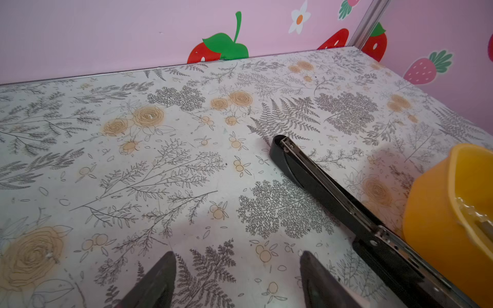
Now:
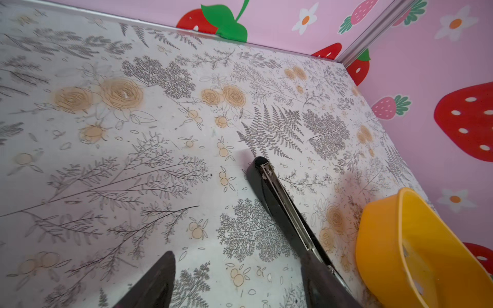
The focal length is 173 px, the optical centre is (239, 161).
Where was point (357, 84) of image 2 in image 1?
[378, 59]
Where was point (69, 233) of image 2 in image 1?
[114, 219]
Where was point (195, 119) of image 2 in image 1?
[207, 123]
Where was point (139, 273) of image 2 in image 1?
[168, 249]
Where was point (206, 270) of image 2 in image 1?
[230, 247]
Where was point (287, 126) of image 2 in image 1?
[299, 112]
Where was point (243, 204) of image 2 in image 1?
[261, 186]
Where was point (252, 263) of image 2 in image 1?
[278, 240]
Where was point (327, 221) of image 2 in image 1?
[365, 194]
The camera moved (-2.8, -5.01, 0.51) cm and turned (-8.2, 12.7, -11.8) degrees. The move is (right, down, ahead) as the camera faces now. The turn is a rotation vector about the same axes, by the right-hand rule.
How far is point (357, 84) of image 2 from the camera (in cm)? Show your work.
Same point in image 1: (378, 59)
Lens distortion: small, but non-square pixels can throw off triangulation
Depth by eye ≈ 58.5 cm
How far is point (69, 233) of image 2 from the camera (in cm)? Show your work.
Same point in image 1: (114, 219)
Lens distortion: small
Corrected for the turn = (114, 219) rotated by (8.2, -12.7, 11.8) degrees = (39, 167)
Disparity in y = 167 - 233 = -66 px
Pixels from centre = 167 - 161 = 6 px
Depth = (focal length × move down - pixels from centre × move ahead) / disparity = (173 × (-5.01) - 6 × 0.51) / (-66) = (-866.73 - 3.06) / (-66) = -869.79 / (-66) = 13.2 cm
